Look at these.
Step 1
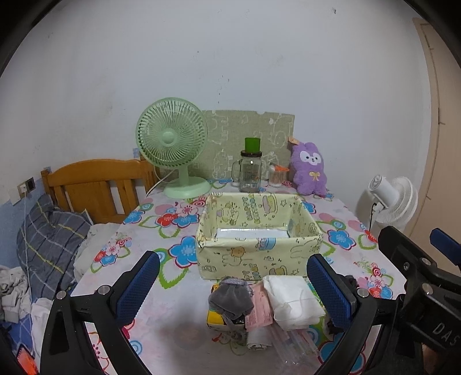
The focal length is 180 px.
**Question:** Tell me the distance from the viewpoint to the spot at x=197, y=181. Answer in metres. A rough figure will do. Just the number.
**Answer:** 0.65

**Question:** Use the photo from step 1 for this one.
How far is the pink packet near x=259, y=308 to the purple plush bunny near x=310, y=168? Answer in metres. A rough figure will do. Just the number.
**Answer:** 0.52

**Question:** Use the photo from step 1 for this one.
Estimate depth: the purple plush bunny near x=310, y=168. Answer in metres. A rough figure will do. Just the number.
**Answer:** 0.59

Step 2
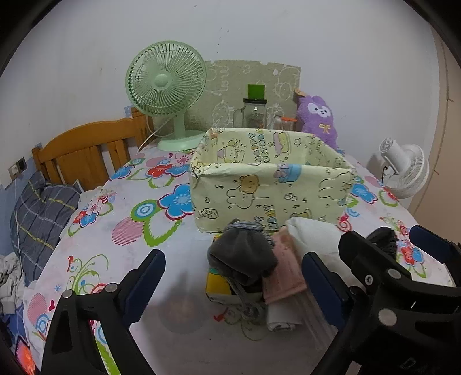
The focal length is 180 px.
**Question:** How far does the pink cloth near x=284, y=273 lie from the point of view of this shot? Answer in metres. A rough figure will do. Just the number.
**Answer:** 0.14

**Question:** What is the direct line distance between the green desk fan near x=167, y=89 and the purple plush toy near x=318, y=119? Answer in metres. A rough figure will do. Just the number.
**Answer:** 0.46

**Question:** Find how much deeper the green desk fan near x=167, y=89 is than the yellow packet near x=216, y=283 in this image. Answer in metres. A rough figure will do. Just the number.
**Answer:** 0.20

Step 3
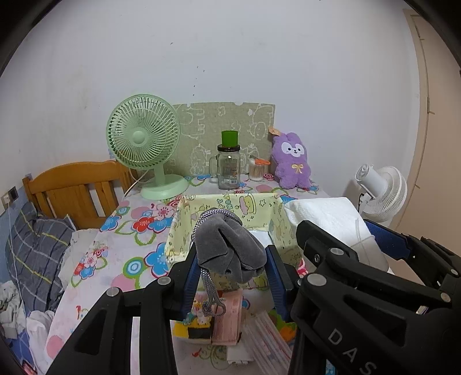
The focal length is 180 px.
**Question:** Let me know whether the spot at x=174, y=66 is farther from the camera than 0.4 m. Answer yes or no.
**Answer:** yes

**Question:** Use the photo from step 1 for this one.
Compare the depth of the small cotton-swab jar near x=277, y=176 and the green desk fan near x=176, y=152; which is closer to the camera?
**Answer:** green desk fan

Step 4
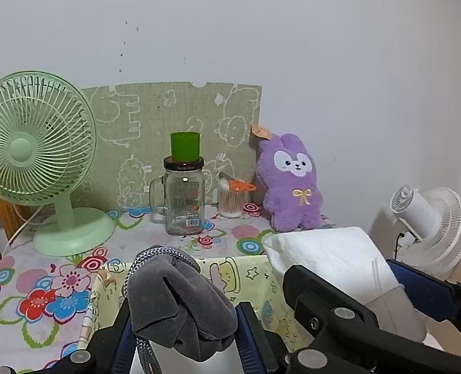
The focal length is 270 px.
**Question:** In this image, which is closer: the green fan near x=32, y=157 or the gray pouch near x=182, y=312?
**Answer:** gray pouch

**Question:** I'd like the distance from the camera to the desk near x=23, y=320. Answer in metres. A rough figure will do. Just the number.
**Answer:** 0.25

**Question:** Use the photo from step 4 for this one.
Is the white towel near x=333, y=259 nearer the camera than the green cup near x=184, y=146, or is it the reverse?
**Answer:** white towel

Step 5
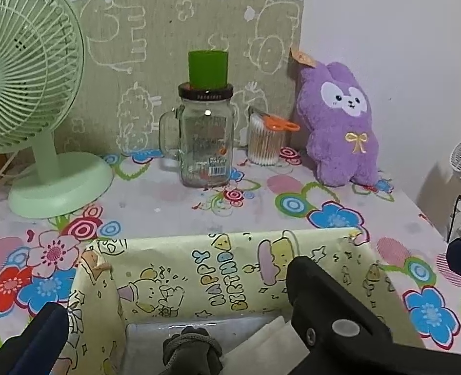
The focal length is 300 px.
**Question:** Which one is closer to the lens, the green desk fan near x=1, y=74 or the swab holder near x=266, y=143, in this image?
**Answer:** green desk fan

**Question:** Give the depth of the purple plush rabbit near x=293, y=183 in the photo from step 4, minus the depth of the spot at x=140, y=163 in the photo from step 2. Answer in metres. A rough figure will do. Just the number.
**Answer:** 0.12

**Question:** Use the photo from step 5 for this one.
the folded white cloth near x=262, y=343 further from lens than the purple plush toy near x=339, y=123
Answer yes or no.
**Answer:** no

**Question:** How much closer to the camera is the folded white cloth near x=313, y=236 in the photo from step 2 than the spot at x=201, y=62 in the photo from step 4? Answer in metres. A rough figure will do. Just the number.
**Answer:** 0.39

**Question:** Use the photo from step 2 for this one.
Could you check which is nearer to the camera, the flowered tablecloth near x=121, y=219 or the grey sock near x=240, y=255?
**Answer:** grey sock

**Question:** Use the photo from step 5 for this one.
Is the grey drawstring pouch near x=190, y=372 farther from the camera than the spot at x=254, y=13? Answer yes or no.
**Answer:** no

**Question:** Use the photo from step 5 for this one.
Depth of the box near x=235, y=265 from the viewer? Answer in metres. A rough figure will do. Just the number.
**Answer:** 0.20

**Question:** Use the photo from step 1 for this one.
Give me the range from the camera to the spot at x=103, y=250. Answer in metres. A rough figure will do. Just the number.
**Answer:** 0.32

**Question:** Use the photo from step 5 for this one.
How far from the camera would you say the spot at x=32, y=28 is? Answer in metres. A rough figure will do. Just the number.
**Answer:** 0.21

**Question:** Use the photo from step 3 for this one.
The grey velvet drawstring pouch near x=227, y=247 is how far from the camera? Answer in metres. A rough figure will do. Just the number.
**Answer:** 0.10

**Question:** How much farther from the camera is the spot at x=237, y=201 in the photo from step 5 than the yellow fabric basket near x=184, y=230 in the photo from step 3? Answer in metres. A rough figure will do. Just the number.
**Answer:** 0.09

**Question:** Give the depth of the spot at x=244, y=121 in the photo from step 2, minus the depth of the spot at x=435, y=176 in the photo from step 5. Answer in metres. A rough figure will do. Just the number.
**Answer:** -0.22

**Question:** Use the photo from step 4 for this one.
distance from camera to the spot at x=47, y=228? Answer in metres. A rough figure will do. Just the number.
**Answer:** 0.44

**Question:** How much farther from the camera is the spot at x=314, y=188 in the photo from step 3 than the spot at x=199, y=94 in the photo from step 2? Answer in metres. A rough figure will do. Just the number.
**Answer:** 0.21

